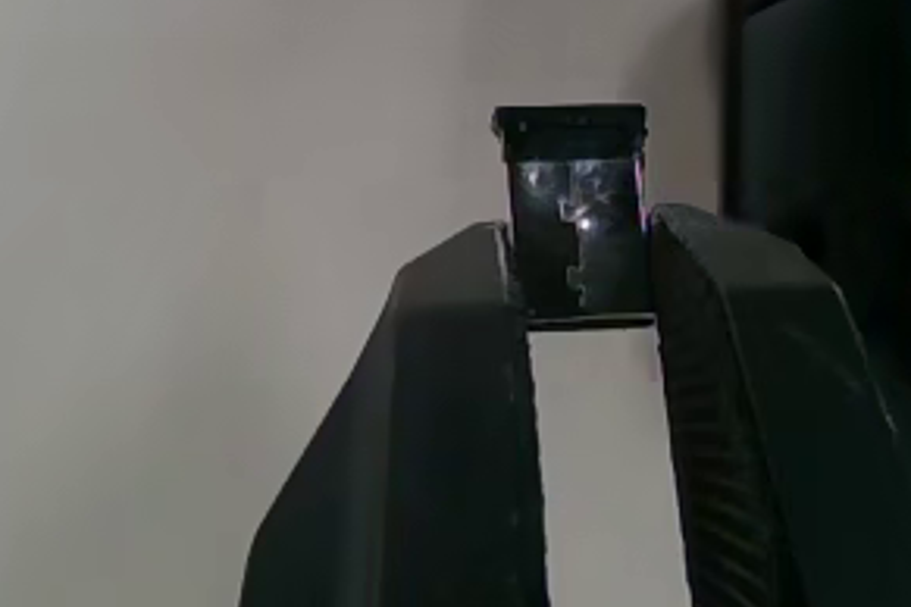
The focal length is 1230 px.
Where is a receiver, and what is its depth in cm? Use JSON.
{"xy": [574, 214], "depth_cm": 10.1}
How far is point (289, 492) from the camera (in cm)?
7.1
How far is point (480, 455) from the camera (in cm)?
6.7
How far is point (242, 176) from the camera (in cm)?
21.9
